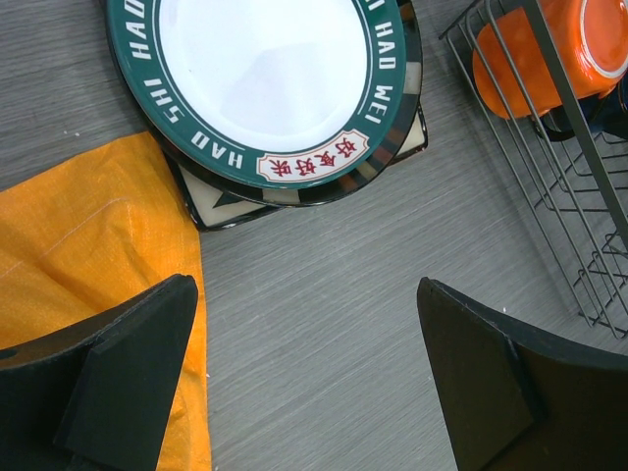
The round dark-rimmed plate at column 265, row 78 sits 27 centimeters from the camera.
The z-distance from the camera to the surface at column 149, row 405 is 11 centimeters.
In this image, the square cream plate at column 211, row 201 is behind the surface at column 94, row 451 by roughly 18 centimeters.
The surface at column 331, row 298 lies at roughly 32 centimeters from the camera.
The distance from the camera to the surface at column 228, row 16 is 25 centimeters.
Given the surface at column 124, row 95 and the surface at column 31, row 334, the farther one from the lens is the surface at column 124, row 95.
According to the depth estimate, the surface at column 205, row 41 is 25 centimeters from the camera.
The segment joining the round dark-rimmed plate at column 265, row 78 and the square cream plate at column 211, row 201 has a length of 9 centimeters.
